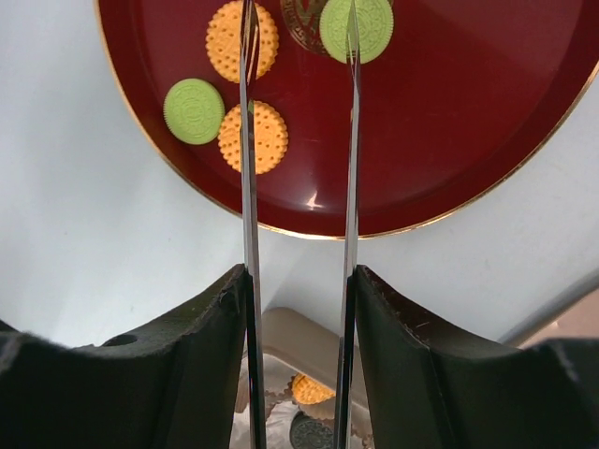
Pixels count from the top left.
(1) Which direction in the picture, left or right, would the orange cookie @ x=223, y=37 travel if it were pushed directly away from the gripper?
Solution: Left
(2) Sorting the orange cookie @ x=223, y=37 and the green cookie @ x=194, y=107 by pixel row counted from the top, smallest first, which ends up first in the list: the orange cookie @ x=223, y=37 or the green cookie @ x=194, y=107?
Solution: The orange cookie
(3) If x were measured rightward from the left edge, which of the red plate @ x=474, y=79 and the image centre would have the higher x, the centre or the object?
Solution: The object
